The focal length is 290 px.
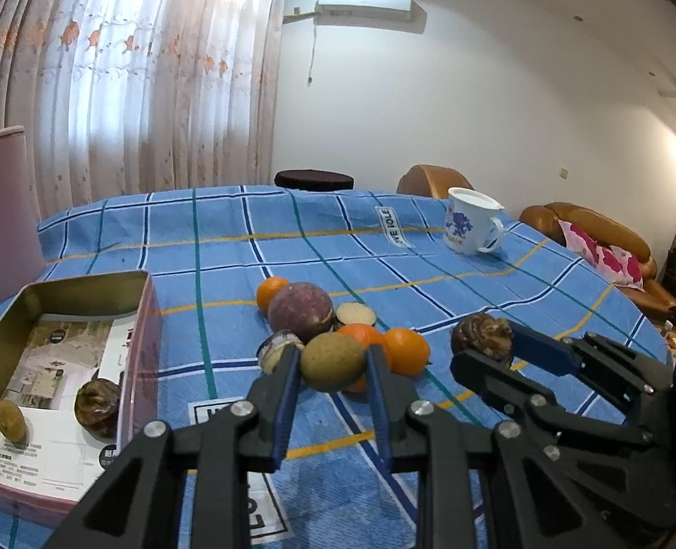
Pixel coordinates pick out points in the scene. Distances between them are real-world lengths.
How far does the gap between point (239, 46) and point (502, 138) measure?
2328 millimetres

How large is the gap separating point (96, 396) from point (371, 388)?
15.6 centimetres

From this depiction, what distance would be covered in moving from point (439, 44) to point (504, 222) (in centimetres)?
242.3

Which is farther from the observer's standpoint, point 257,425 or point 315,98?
point 315,98

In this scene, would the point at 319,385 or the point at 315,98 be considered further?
the point at 315,98

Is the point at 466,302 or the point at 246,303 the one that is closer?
the point at 246,303

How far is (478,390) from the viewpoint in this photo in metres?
0.117

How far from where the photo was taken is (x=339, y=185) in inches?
81.64

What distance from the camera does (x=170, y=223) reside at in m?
0.369

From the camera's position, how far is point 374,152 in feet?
7.924

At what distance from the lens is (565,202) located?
7.376 ft

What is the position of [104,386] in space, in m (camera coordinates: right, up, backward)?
(-0.140, -0.066, -0.123)

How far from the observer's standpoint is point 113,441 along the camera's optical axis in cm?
11.2

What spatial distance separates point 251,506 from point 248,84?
7.582 ft

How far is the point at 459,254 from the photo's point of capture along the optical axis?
46.6 cm

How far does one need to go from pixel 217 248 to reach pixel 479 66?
2.796 meters

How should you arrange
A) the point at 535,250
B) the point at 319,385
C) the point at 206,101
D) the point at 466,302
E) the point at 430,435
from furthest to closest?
the point at 206,101
the point at 535,250
the point at 466,302
the point at 319,385
the point at 430,435

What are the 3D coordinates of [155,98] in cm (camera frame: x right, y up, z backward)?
(-86.4, 84.8, -99.7)

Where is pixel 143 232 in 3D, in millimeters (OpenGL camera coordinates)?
(-279, 62, -350)

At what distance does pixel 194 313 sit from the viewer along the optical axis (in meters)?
0.239

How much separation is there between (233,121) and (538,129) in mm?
2709

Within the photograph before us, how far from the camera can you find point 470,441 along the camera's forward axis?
0.066 m

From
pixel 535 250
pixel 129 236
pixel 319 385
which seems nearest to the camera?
pixel 319 385
